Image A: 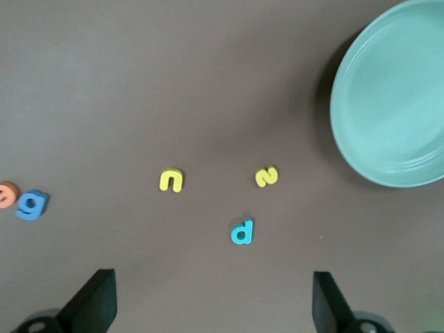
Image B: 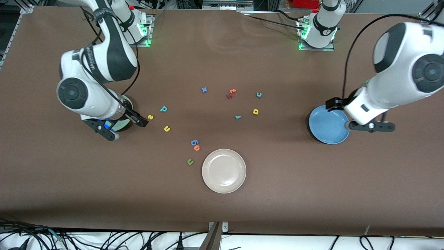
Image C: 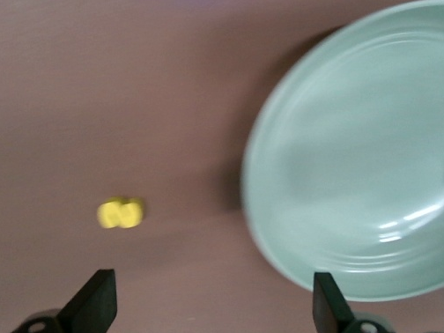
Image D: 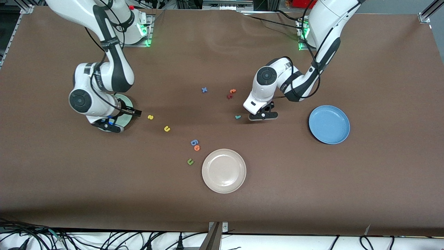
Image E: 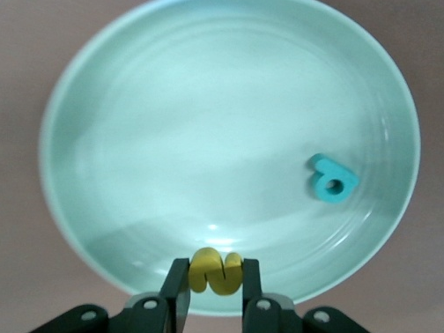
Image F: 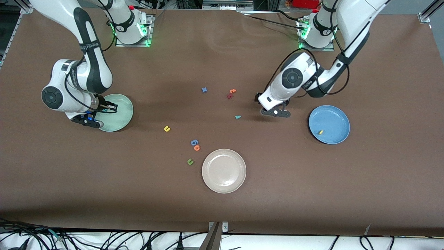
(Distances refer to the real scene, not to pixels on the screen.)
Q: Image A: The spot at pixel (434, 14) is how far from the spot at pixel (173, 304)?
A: Roughly 17.5 inches
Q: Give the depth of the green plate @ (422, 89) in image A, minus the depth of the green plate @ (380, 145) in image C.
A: 5.8 inches
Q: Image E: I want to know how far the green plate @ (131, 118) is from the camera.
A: Roughly 7.3 inches
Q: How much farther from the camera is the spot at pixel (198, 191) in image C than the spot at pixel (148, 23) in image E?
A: 3.0 inches
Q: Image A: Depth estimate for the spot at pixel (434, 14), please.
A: Roughly 12.7 inches
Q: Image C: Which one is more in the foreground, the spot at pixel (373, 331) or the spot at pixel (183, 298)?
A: The spot at pixel (373, 331)
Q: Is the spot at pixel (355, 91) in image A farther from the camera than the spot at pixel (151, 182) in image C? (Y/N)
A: Y
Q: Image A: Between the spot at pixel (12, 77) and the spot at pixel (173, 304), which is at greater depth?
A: The spot at pixel (173, 304)
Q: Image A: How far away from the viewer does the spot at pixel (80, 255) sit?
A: Roughly 16.0 inches
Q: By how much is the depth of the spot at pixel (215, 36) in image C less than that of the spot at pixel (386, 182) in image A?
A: 7.5 inches
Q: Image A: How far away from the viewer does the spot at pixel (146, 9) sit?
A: Roughly 12.6 inches
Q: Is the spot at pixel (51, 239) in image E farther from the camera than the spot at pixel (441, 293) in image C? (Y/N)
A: N
